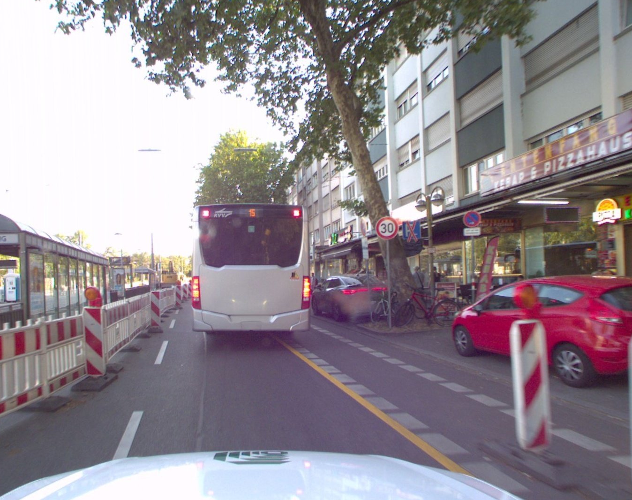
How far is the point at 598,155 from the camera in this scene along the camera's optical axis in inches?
445

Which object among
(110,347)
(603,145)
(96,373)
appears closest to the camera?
(96,373)

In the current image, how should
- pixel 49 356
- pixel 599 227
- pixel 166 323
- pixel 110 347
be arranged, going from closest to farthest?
pixel 49 356 → pixel 110 347 → pixel 599 227 → pixel 166 323

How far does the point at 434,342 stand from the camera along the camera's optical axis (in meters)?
10.7

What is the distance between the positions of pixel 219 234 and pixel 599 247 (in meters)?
10.7

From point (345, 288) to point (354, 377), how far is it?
827 centimetres

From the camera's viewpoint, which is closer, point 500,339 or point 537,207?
point 500,339

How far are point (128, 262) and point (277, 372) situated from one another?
2949 cm

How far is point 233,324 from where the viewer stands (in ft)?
29.8

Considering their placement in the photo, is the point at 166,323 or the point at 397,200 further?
the point at 397,200

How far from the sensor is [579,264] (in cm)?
1659

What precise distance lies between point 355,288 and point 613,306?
9.26 meters

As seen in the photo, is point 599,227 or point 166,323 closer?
point 599,227

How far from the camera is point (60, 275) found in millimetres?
12628

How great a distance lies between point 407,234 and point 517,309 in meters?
8.64

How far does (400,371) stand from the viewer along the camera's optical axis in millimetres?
7653

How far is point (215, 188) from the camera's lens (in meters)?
47.4

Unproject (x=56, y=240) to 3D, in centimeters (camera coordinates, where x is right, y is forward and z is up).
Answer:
(-814, 1318, 30)

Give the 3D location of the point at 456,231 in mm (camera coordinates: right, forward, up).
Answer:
(5761, 20657, 701)

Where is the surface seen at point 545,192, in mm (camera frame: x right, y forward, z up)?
(5688, 12805, 1398)

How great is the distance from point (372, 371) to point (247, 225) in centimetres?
376

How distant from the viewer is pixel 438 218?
714 inches

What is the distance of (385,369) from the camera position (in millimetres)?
7826
